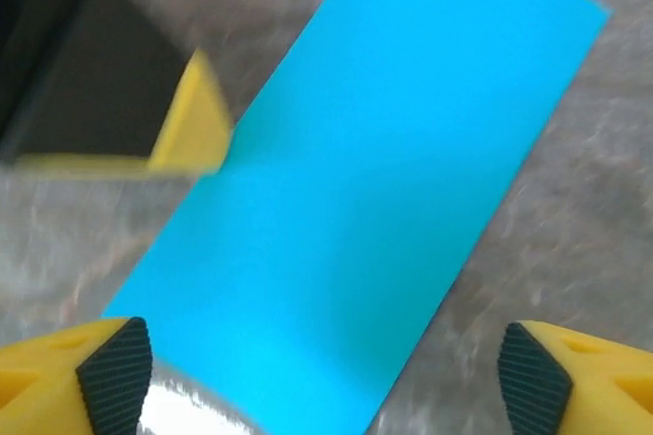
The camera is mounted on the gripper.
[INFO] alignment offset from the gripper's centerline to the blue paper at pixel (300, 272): left: 0.3 in / down: 1.7 in
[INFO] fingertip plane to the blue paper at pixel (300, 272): 2.9 in
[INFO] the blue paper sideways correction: left: 0.3 in
